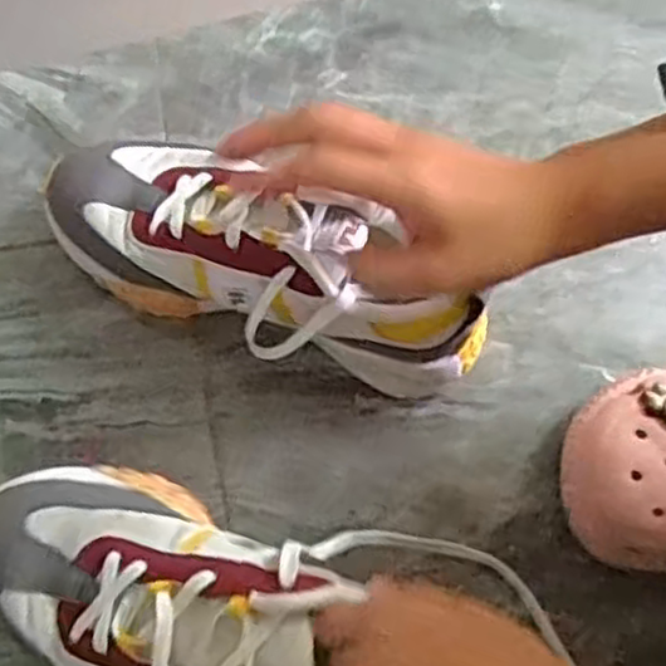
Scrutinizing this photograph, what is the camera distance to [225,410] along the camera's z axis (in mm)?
522

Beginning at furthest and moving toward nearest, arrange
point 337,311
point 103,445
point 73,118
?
point 73,118
point 103,445
point 337,311

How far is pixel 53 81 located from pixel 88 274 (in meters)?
0.147

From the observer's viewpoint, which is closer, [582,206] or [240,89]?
[582,206]

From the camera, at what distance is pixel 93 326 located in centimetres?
52.7

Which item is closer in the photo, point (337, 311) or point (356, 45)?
point (337, 311)

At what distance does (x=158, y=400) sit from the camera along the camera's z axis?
0.519 m

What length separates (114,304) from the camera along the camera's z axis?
1.740ft

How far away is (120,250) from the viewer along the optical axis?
49.2 cm

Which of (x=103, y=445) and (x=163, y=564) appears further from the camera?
(x=103, y=445)

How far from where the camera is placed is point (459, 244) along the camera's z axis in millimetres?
386

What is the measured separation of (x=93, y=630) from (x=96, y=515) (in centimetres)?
4.9

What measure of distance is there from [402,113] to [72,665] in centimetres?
38.4

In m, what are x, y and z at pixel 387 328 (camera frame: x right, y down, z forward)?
(0.028, -0.003, 0.471)

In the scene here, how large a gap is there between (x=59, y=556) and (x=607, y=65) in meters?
0.477

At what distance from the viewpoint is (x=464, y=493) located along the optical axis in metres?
0.522

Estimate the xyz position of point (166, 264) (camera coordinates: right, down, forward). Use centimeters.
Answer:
(-8.9, -3.7, 48.0)

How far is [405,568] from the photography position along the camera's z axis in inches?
20.03

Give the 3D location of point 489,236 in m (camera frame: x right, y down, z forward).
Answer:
(0.066, -0.041, 0.389)

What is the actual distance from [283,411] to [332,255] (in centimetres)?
10.6

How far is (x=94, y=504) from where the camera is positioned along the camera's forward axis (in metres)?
0.428

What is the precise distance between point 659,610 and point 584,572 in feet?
0.144

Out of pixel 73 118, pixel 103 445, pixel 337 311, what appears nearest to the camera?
pixel 337 311
